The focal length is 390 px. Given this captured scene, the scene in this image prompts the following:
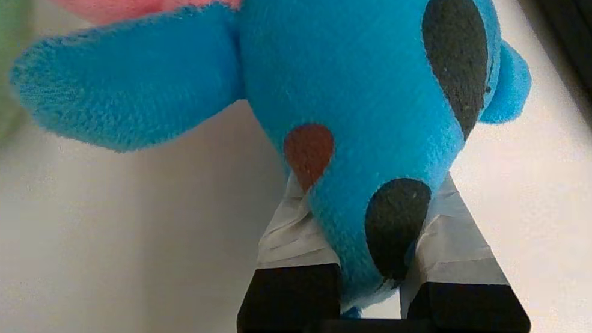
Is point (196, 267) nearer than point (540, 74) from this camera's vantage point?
Yes

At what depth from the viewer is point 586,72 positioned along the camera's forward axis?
0.830ft

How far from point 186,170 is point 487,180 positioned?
0.164m

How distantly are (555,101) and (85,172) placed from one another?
28.5 centimetres

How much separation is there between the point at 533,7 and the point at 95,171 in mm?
325

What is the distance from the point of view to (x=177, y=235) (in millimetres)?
200

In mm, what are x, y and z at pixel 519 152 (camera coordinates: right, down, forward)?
(132, -8, 219)

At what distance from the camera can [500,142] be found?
0.219m

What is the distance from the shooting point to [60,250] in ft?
0.649

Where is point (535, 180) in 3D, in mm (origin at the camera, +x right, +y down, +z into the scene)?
(138, 8, 215)

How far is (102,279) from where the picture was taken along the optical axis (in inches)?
7.65

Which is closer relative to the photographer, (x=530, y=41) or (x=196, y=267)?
(x=196, y=267)

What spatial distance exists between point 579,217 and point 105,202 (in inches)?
10.15

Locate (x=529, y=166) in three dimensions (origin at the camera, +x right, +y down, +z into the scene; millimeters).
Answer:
(136, 0, 217)

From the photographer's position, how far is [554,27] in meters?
0.275

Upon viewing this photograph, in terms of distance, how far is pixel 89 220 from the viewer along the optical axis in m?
0.201

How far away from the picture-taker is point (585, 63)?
252 millimetres

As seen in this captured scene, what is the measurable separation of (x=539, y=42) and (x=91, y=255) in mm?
316

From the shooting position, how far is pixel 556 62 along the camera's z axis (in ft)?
0.865
